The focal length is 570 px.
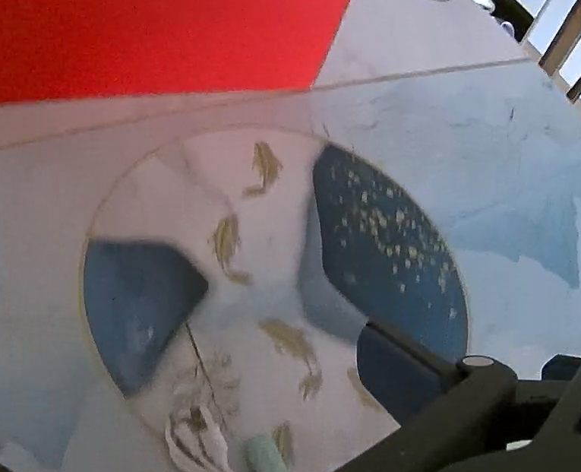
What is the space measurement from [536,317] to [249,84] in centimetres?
27.4

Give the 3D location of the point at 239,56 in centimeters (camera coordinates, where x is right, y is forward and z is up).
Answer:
(-3.3, 37.9, 12.4)

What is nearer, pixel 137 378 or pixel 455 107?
pixel 137 378

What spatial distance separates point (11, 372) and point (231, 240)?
14.9 cm

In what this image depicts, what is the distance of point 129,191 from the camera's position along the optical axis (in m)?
0.334

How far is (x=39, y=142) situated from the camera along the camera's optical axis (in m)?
0.331

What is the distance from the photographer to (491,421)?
0.087m

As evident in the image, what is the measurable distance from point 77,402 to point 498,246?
313 mm

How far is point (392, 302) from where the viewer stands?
0.354 metres

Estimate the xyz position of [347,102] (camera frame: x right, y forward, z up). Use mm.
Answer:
(48, 447, 105)

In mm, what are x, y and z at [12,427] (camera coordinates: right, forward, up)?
(-128, 238, -95)

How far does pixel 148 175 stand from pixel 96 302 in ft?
0.307

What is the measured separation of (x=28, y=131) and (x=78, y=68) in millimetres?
52

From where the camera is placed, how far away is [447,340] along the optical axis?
1.154 ft

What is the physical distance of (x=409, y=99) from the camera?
47.6cm

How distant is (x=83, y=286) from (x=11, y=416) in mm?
82

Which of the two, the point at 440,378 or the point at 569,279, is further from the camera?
the point at 569,279

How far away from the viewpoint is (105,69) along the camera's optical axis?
0.343m

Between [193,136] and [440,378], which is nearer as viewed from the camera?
[440,378]

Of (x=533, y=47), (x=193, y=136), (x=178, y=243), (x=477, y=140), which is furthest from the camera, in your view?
(x=533, y=47)

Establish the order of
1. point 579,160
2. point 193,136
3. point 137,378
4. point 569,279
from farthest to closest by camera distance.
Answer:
point 579,160 > point 569,279 > point 193,136 > point 137,378

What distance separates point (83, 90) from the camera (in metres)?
0.353

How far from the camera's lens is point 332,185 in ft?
1.282
